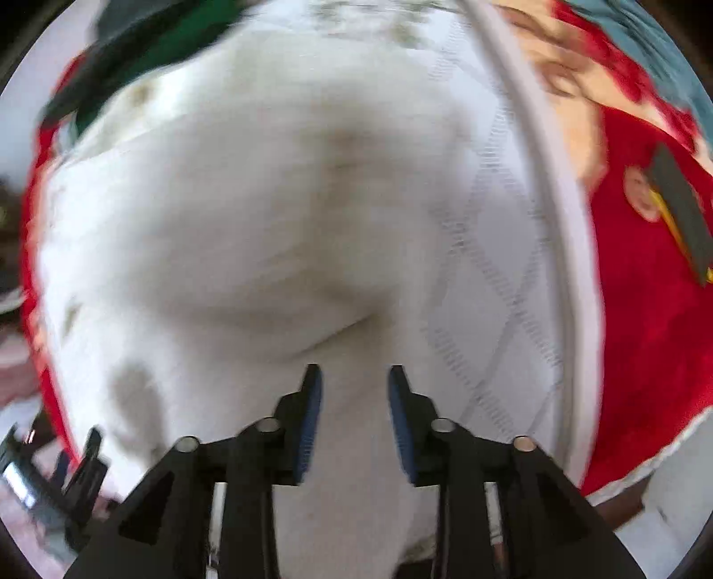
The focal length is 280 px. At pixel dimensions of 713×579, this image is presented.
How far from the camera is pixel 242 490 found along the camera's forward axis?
4.9cm

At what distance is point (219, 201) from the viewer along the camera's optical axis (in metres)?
0.111

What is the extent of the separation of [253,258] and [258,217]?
0.018 m

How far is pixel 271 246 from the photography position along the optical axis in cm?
11.4

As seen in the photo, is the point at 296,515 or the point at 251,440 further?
the point at 296,515

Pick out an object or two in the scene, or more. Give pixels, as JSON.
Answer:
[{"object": "dark green garment", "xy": [147, 49]}]

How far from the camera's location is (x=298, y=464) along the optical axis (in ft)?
0.215

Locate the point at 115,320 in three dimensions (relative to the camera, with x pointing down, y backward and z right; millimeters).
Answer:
(13, -127, -146)

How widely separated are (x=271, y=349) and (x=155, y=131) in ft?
0.475

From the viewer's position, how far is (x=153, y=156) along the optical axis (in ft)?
0.366

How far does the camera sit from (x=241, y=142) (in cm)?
10.7

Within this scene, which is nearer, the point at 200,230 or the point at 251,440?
the point at 251,440

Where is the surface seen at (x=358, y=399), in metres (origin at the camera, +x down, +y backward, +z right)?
(0.044, -0.117, 0.004)

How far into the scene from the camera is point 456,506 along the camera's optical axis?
44 mm

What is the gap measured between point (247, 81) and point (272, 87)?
16mm

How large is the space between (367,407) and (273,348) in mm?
49

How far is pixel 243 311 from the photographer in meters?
0.117
